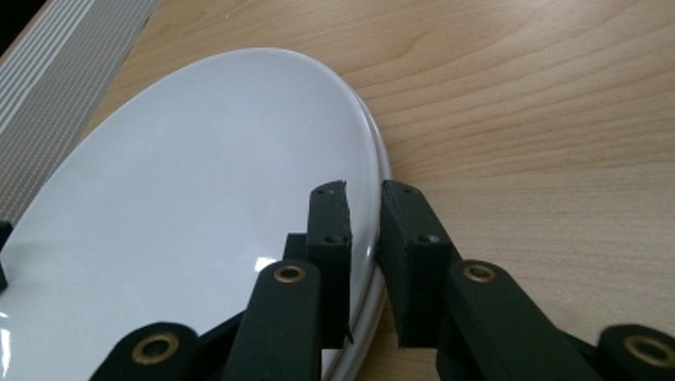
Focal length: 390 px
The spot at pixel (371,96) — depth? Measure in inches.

7.2

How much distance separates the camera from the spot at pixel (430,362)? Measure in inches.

4.6

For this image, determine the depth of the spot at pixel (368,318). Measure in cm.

9.2

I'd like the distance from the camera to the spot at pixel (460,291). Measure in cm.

6.6

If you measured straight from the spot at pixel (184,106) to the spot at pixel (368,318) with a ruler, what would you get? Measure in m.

0.160

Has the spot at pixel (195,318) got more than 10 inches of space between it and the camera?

No

